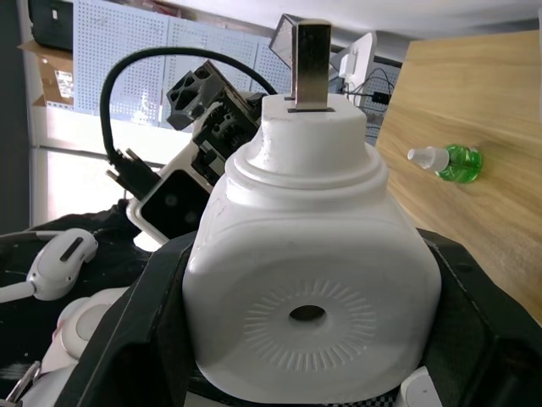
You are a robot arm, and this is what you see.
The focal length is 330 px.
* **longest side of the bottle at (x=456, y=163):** 3.7 inches.
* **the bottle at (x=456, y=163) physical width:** 1.7 inches.
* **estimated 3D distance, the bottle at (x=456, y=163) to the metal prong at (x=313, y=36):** 15.7 inches.
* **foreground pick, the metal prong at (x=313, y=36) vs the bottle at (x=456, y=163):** The metal prong.
